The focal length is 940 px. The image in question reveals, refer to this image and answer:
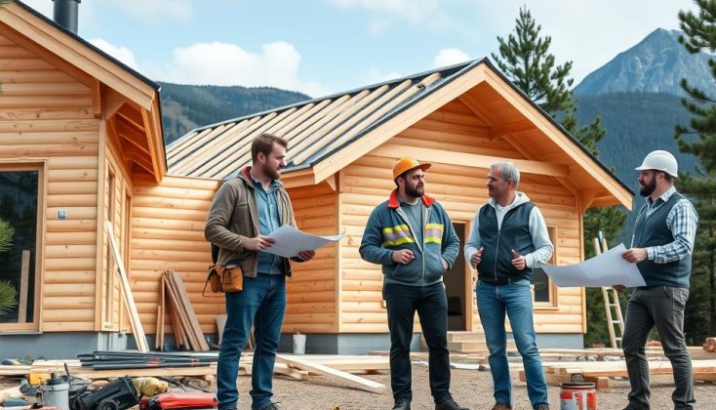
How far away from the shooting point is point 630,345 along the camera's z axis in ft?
22.2

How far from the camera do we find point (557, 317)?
1756 centimetres

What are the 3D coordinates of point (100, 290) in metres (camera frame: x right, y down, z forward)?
(-3.12, 1.04, 11.53)

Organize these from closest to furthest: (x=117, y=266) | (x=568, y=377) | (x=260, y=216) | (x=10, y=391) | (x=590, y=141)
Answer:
(x=260, y=216), (x=10, y=391), (x=568, y=377), (x=117, y=266), (x=590, y=141)

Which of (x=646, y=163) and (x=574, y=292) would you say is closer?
(x=646, y=163)

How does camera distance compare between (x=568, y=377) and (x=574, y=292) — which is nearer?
(x=568, y=377)

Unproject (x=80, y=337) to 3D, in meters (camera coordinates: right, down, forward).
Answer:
(-3.33, 1.58, 11.39)

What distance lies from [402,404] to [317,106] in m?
12.9

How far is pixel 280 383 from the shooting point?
10293 mm

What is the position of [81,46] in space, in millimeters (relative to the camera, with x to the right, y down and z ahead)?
(-3291, -1888, 11273)

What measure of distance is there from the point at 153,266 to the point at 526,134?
6916mm

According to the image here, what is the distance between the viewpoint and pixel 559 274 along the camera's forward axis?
6518 mm

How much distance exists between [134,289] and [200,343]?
57.0 inches

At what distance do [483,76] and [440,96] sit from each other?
40.7 inches

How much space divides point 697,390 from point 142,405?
230 inches

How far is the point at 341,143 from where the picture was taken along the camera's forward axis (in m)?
14.4

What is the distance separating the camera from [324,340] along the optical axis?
15.2m

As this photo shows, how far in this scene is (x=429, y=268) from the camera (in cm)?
694

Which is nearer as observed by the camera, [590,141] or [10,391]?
[10,391]

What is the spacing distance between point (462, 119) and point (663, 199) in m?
10.4

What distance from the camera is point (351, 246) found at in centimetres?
1510

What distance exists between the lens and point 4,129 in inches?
457

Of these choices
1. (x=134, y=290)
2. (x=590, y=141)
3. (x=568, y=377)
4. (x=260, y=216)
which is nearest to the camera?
(x=260, y=216)
